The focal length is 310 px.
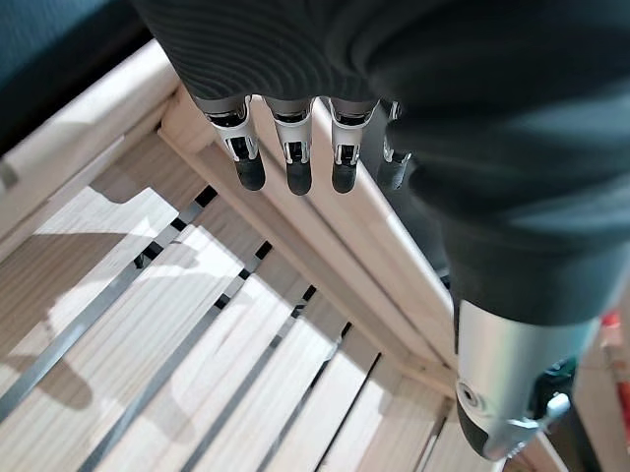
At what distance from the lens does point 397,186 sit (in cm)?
17.3

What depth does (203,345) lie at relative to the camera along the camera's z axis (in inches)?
11.44

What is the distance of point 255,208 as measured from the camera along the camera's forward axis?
30.4 centimetres

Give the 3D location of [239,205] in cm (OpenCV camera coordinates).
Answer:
(-8.0, -4.8, 29.9)

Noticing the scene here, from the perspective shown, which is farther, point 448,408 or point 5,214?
point 448,408

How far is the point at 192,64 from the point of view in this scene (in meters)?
0.08

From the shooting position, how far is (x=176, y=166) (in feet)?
0.88

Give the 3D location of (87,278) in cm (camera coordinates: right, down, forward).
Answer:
(-18.0, 1.9, 23.6)

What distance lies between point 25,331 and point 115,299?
0.06 meters

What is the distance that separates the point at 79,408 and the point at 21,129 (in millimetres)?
216

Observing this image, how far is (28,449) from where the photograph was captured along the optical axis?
0.22 meters

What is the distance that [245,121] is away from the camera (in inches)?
4.97

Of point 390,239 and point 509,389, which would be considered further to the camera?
point 390,239

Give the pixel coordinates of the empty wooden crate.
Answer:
(197,324)

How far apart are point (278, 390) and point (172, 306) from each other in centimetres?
15.2

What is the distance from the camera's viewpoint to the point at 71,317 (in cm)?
23.3

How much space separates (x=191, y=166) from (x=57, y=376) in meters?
0.19

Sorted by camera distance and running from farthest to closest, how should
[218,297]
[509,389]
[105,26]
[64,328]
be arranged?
[218,297] > [64,328] > [105,26] > [509,389]
